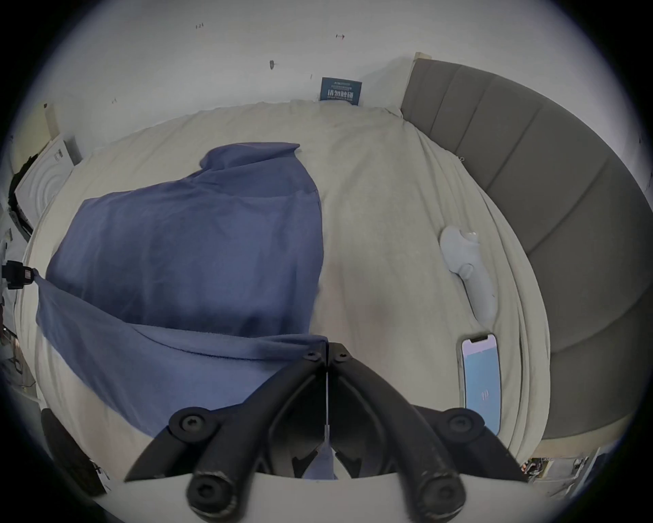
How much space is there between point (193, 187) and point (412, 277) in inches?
13.07

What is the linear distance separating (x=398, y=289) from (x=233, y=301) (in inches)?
6.75

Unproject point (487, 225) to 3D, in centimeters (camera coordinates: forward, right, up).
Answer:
(24.4, 26.6, 6.1)

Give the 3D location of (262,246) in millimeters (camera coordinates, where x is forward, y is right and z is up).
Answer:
(210, -72, 17)

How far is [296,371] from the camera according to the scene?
0.077 m

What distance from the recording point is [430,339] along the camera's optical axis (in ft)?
0.569

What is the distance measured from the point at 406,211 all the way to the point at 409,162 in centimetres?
16.1

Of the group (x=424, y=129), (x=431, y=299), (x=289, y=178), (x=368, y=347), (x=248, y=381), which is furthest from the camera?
(x=424, y=129)

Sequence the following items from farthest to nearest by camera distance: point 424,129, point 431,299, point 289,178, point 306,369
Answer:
point 424,129 → point 289,178 → point 431,299 → point 306,369

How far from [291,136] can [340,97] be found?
1.865 ft

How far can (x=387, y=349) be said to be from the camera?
16.7 centimetres

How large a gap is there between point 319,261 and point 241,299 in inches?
3.50

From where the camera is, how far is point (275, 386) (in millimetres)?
65

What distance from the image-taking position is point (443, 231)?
228mm

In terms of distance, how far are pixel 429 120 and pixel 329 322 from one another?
0.653 metres

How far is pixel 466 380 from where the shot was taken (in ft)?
0.486

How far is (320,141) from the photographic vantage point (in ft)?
1.152

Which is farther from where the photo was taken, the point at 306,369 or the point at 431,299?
the point at 431,299

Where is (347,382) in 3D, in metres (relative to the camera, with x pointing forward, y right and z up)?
(0.071, 0.009, -0.051)

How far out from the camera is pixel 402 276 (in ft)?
0.678

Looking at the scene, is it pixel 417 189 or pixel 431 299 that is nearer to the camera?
pixel 431 299

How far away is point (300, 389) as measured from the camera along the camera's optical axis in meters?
0.068

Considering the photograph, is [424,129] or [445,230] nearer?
[445,230]
